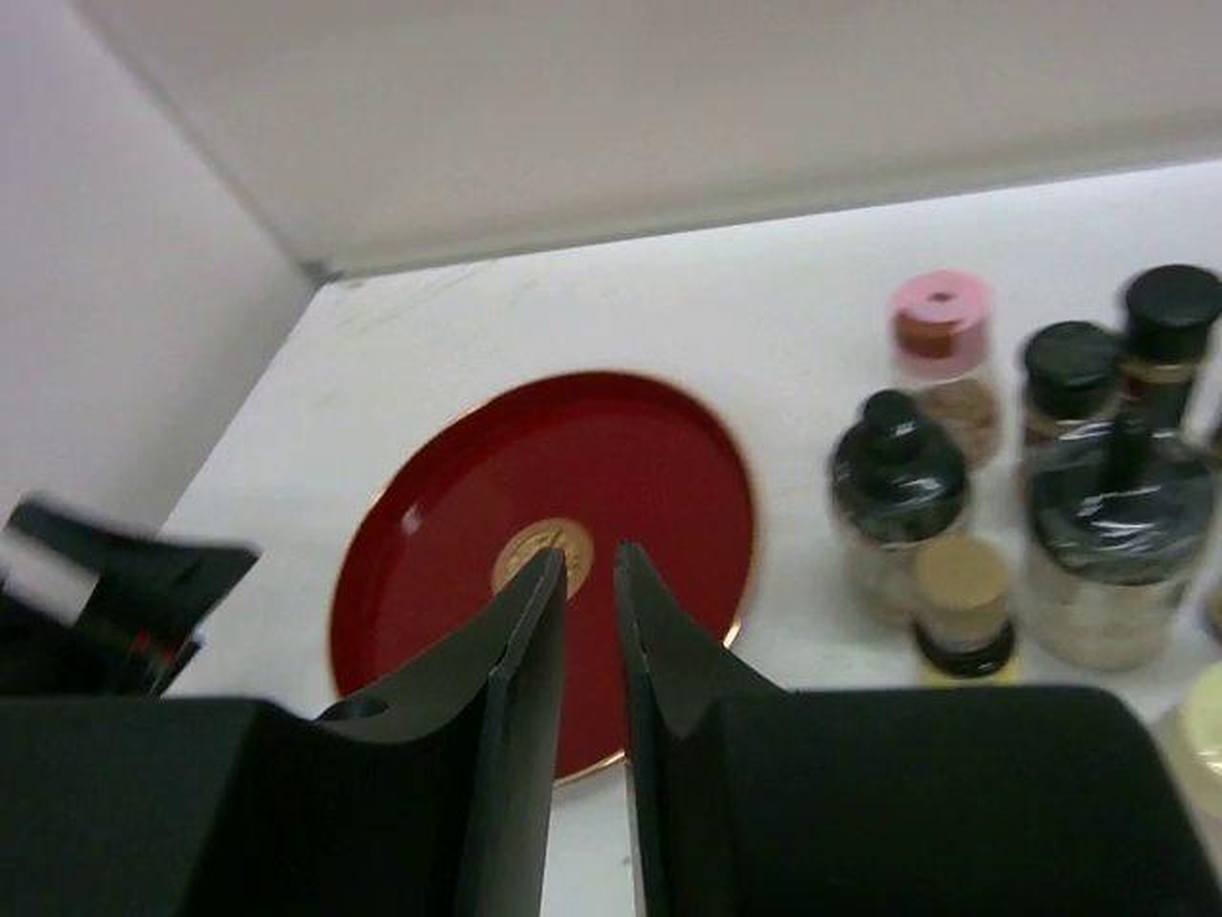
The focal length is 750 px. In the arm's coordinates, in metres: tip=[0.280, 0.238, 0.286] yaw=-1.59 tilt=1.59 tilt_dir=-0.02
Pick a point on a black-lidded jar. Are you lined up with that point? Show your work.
Black-lidded jar: at (902, 488)
Going straight down, the gripper lands at: (827, 866)
Error right in the picture ≈ 0.072 m
Error up in the picture ≈ 0.111 m
Picture right, in the arm's axes = (cos(yaw), sin(yaw)) = (cos(-1.59), sin(-1.59)) = (-0.019, -1.000)
Picture up, in the arm's axes = (-sin(yaw), cos(yaw)) = (1.000, -0.019)
Move = error right * picture right + error up * picture up = 0.072 * (-0.019, -1.000) + 0.111 * (1.000, -0.019) = (0.110, -0.074) m
Target = tip + move = (0.280, 0.238) + (0.110, -0.074) = (0.390, 0.164) m
Distance to move = sqrt(0.110^2 + (-0.074)^2) = 0.133 m
Lined up (within 0.02 m)? 0.133 >= 0.02, so no
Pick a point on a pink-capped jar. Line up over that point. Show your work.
Pink-capped jar: at (944, 306)
Going straight down, the gripper lands at: (827, 866)
Error right in the picture ≈ 0.117 m
Error up in the picture ≈ 0.212 m
Picture right, in the arm's axes = (cos(yaw), sin(yaw)) = (cos(-1.59), sin(-1.59)) = (-0.019, -1.000)
Picture up, in the arm's axes = (-sin(yaw), cos(yaw)) = (1.000, -0.019)
Move = error right * picture right + error up * picture up = 0.117 * (-0.019, -1.000) + 0.212 * (1.000, -0.019) = (0.210, -0.121) m
Target = tip + move = (0.280, 0.238) + (0.210, -0.121) = (0.490, 0.117) m
Distance to move = sqrt(0.210^2 + (-0.121)^2) = 0.242 m
Lined up already (within 0.02 m)? 0.242 >= 0.02, so no
